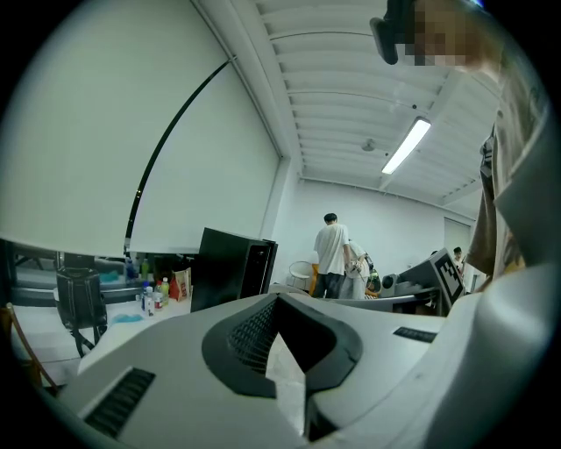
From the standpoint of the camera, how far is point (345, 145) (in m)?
1.99

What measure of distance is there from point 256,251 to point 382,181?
3.02 metres

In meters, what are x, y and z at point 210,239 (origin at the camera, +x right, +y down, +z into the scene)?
(-0.432, 0.090, 0.762)

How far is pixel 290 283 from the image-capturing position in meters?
2.85

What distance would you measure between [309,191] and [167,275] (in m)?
3.09

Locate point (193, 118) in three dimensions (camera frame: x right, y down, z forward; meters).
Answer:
(-0.626, -0.764, 0.693)

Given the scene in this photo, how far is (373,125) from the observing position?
1.39 meters

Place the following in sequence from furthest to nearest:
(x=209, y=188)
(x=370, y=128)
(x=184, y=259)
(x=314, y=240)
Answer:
(x=314, y=240), (x=370, y=128), (x=184, y=259), (x=209, y=188)

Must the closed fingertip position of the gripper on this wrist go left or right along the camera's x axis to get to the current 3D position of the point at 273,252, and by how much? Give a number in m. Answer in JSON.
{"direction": "left", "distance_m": 0.062}

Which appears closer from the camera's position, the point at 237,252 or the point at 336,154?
the point at 237,252

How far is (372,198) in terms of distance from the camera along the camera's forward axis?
281.0 cm

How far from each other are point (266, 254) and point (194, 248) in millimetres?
613

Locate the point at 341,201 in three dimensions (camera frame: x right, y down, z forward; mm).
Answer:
(1438, -570, 2957)

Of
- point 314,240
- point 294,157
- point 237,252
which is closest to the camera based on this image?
point 237,252

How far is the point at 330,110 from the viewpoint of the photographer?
1.41m

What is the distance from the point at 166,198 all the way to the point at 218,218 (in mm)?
550

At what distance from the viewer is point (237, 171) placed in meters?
1.33

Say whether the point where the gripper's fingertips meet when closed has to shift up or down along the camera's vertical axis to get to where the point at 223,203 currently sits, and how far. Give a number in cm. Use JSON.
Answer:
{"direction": "up", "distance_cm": 27.4}

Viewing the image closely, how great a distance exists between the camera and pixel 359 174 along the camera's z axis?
2.69 metres

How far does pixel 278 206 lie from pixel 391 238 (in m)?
2.73

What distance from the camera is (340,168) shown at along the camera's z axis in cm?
273.9

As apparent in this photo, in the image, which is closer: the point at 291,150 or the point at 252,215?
the point at 252,215

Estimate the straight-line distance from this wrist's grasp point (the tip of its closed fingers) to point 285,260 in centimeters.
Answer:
296.5

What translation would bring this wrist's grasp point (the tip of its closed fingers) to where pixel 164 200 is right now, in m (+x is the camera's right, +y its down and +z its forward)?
(-0.760, -0.214, 0.578)

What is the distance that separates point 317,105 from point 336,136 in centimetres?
64.0

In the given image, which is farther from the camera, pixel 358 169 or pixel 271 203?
pixel 358 169

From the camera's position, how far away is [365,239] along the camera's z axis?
106.53 inches
